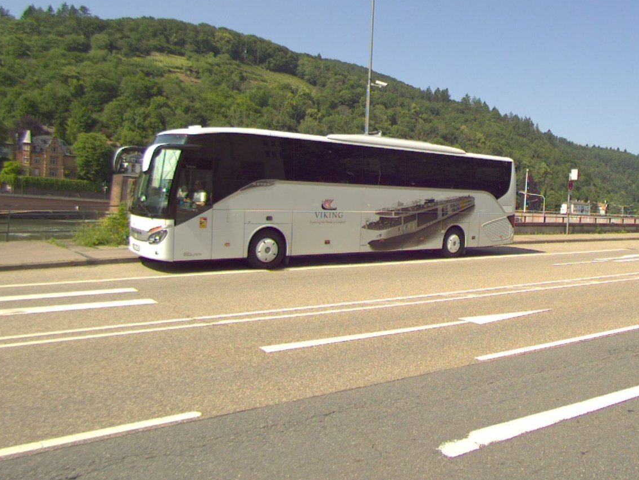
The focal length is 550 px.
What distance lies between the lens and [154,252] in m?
13.4

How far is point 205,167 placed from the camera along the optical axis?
1371cm

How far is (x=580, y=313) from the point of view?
298 inches

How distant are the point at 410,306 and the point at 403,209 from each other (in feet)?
29.6

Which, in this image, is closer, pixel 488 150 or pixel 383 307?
pixel 383 307

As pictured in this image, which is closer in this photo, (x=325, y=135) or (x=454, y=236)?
(x=325, y=135)

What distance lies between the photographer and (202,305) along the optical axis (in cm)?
860

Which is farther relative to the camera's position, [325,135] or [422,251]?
[422,251]

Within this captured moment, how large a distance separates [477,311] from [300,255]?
29.9ft

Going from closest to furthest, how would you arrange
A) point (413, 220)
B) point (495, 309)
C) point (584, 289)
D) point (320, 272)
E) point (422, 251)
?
point (495, 309) < point (584, 289) < point (320, 272) < point (413, 220) < point (422, 251)

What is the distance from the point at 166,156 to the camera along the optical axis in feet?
46.3

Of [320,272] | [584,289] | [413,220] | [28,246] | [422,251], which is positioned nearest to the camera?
[584,289]

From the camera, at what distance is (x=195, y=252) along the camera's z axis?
45.3 ft

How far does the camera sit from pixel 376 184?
54.0ft

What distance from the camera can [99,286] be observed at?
34.8 ft

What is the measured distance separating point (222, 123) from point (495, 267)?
7.73 metres

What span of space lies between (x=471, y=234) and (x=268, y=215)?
25.8 ft

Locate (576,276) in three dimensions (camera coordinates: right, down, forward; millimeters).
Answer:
(5797, 802, 11871)

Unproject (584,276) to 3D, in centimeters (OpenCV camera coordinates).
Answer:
(591, 80, 1173)

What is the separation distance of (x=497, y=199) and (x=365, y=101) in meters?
6.73

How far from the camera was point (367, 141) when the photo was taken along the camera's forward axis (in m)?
16.1

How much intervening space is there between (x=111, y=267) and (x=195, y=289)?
401 centimetres

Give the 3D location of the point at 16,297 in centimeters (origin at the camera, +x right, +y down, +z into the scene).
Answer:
(-466, 84, 954)
